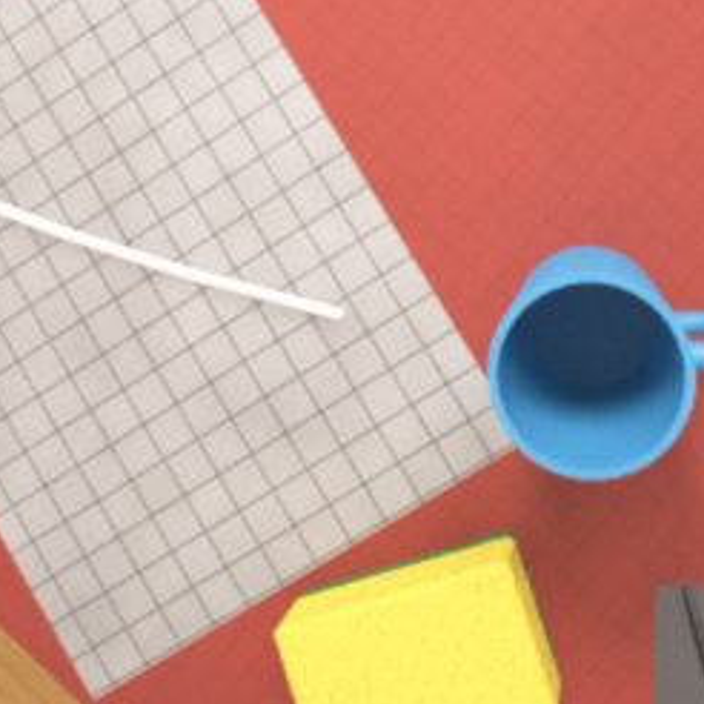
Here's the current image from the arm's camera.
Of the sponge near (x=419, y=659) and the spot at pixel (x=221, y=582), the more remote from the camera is the spot at pixel (x=221, y=582).
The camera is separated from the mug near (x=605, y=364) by 34.8 cm.
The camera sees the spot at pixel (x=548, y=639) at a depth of 37.9 cm.
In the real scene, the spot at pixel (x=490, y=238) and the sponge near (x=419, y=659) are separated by 17.7 cm, point to point.
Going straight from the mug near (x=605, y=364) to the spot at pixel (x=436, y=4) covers 18.0 cm.
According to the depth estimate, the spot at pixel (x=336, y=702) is 38.0 cm from the camera.
